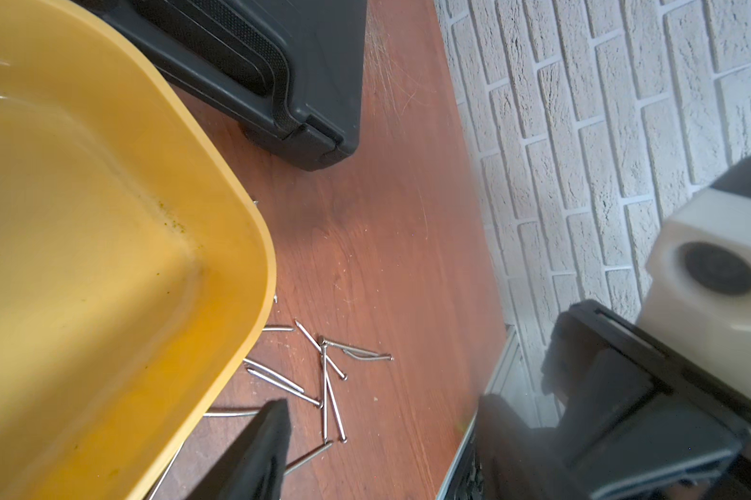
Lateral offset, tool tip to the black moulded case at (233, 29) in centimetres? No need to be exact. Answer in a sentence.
It's 9 centimetres left.
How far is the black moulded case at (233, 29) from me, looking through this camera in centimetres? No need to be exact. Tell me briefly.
Maybe 20 centimetres.
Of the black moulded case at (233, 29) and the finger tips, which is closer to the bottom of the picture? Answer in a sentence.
The finger tips are closer to the bottom edge than the black moulded case at (233, 29).
